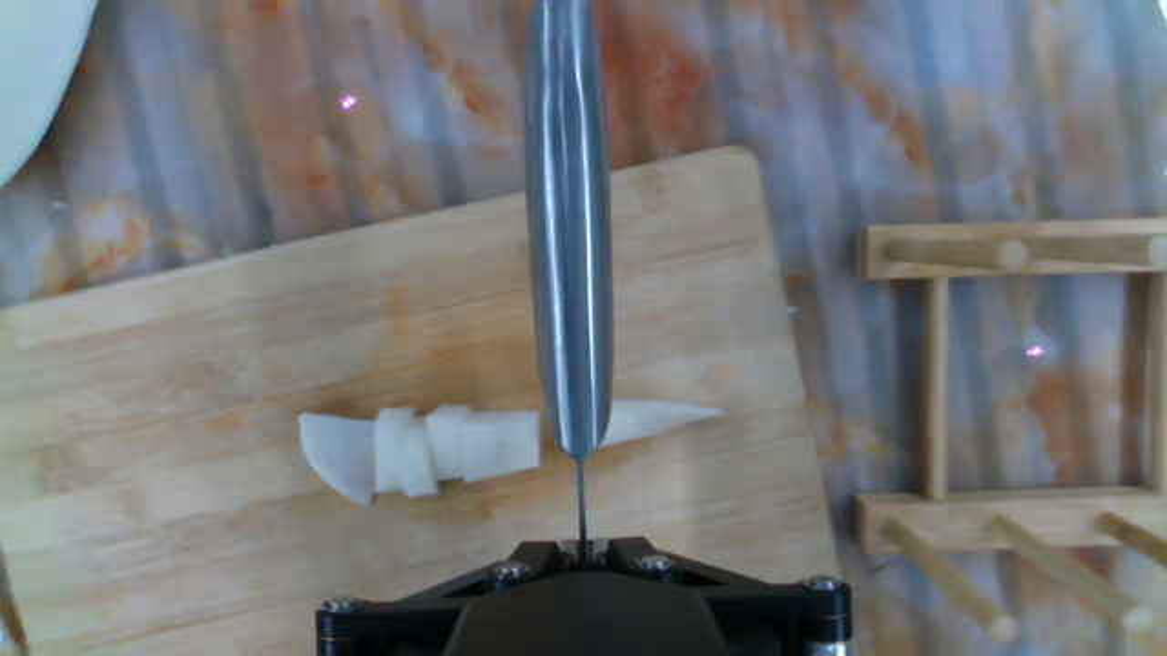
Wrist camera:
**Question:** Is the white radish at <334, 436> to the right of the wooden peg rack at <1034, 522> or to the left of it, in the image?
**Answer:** left

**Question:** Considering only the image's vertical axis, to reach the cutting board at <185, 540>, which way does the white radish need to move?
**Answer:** down

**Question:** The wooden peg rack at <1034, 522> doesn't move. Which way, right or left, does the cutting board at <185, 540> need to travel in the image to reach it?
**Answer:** right

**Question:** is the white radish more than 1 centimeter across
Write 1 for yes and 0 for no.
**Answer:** 1

